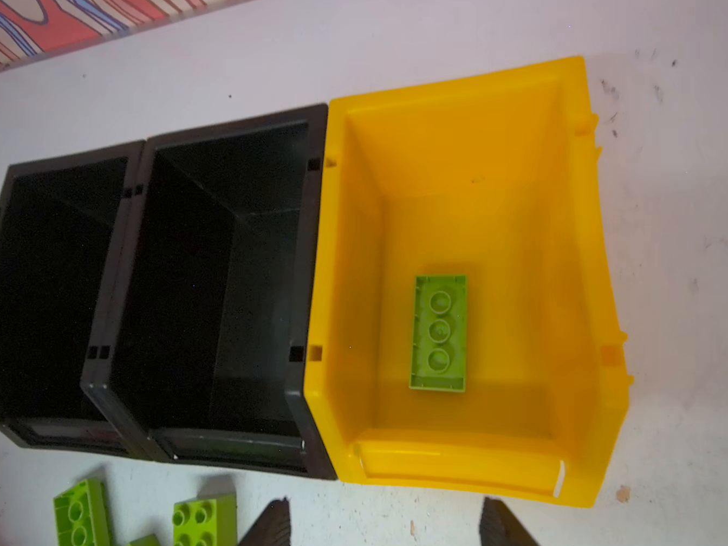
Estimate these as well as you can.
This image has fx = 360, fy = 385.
If the green brick at 81,519 and the green lego at 439,331 were packed into a tray keeping their left-to-right order from the photo, which end would the green lego at 439,331 go in, left or right? Right
A gripper sweeps horizontally across the image from the left edge to the right edge. Which does it pass first, the green brick at 81,519 or the green lego at 439,331? The green brick
If air were blown at the black container at 193,372 from the photo's middle outward, which way would the black container at 193,372 be pushed, right or left? Left
